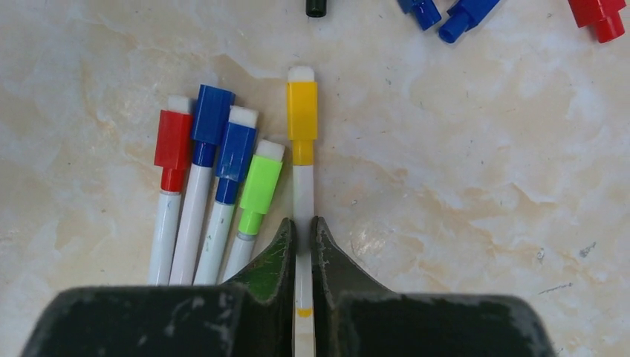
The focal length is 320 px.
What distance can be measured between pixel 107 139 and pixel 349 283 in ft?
0.413

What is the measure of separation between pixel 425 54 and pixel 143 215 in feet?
0.484

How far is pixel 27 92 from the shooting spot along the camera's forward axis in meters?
0.135

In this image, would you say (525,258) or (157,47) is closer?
(157,47)

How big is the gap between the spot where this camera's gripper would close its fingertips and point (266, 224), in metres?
0.019

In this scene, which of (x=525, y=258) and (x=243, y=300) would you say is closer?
(x=243, y=300)

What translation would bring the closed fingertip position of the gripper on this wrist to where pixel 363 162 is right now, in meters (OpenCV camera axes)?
(0.027, -0.029, 0.001)

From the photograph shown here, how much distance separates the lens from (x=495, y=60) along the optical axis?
5.80 inches

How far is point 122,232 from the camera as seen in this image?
0.147m

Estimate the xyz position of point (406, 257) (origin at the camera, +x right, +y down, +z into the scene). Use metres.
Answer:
(0.045, 0.038, 0.159)

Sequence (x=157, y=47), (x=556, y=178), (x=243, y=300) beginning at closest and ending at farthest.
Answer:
(x=243, y=300) < (x=157, y=47) < (x=556, y=178)

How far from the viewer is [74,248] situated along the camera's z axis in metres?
0.146

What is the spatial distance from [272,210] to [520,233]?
125 mm

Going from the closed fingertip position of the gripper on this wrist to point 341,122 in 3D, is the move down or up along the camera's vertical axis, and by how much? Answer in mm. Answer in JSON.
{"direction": "up", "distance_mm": 47}

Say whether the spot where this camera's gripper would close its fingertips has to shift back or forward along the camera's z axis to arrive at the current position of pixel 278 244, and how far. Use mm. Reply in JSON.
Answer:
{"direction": "back", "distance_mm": 41}

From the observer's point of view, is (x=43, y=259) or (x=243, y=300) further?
(x=43, y=259)

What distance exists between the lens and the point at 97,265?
0.148 metres

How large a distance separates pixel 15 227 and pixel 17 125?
0.151 feet

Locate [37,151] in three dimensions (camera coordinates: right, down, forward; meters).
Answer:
(-0.122, -0.013, 0.139)

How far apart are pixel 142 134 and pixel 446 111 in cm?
13.9

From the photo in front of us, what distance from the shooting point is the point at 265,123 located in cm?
14.4

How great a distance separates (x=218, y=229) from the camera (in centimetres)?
14.0

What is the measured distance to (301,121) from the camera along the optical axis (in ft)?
0.438

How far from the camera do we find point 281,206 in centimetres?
15.0

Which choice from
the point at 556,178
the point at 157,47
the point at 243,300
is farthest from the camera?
the point at 556,178

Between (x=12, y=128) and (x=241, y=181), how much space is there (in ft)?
0.334

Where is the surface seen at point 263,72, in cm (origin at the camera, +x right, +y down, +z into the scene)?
(-2.3, -4.7, 14.1)
